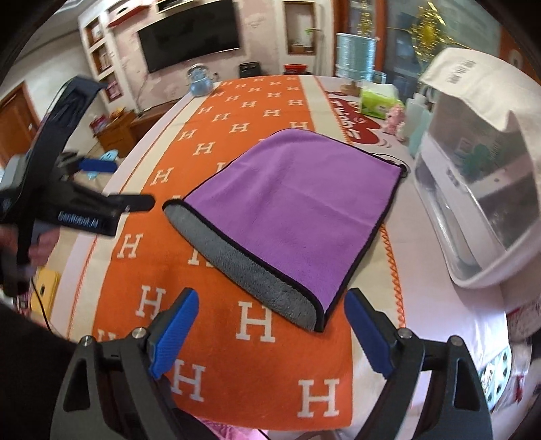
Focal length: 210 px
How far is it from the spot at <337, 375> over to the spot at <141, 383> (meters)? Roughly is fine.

About 0.20 m

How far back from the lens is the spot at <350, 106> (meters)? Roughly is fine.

About 0.54 m

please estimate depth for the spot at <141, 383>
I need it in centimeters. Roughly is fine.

About 4 cm

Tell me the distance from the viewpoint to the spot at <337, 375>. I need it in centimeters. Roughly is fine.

About 18 cm

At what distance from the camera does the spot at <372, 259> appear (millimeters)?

About 250 mm

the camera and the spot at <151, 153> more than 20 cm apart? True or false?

True

